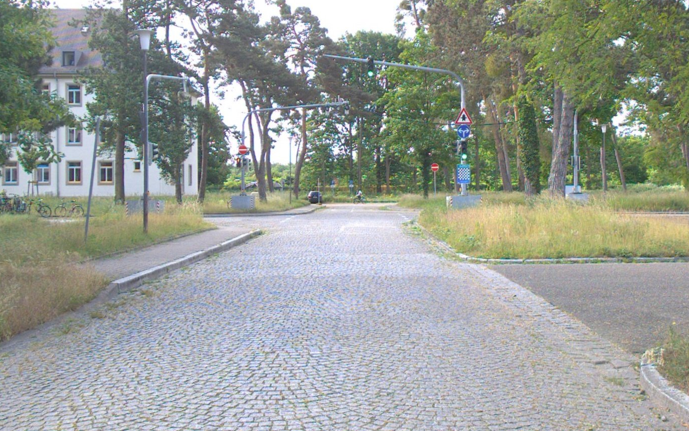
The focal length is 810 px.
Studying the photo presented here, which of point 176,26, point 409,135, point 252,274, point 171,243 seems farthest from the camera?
point 409,135

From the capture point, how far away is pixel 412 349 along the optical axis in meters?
7.74

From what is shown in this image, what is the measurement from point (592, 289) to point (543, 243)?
5.94m

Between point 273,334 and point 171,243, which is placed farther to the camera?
point 171,243

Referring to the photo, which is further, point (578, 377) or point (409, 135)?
point (409, 135)

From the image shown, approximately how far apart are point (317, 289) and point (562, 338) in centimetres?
455

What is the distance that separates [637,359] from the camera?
24.4 ft

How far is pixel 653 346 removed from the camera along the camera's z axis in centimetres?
781

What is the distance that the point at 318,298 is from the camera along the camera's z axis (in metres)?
11.2

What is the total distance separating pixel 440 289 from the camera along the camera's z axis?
12431mm

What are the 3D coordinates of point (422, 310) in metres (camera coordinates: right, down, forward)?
(0.98, 1.14, 10.30)

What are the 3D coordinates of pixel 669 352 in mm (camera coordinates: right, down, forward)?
(2813, 1133, 6982)

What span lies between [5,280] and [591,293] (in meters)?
7.94

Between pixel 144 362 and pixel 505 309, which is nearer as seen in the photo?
pixel 144 362

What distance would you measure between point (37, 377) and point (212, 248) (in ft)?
43.8

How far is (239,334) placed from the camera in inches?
338

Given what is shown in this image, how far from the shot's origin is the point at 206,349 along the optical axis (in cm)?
795

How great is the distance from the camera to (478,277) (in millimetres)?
14552

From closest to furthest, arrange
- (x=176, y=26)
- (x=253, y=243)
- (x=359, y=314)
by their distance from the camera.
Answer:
(x=359, y=314) → (x=253, y=243) → (x=176, y=26)

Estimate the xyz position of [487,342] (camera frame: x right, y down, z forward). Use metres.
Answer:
(1.45, 1.23, 8.26)

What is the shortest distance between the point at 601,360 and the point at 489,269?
8742 millimetres

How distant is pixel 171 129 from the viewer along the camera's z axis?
54.7 meters

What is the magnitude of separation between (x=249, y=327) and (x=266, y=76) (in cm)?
5083
